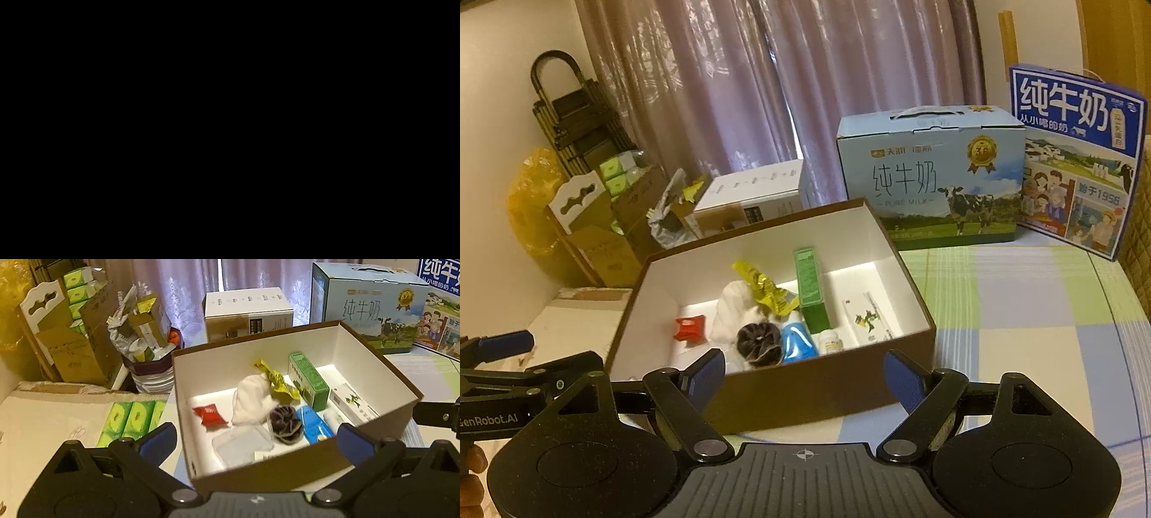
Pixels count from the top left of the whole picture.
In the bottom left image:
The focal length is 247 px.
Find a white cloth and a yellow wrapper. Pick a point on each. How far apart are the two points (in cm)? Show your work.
White cloth: at (252, 402), depth ≈ 42.3 cm
Yellow wrapper: at (277, 382), depth ≈ 43.4 cm
Difference in the image plane ≈ 5.5 cm
Depth difference = 43.4 - 42.3 = 1.1 cm
Straight-line distance = √(difference in the image plane² + depth difference²) = √(5.5² + 1.1²) = 5.6 cm
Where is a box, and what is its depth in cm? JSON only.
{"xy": [274, 474], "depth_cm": 26.9}
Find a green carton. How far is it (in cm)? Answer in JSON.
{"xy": [308, 380], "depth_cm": 43.2}
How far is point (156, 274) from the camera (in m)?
1.409
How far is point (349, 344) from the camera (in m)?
0.475
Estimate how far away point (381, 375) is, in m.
0.397
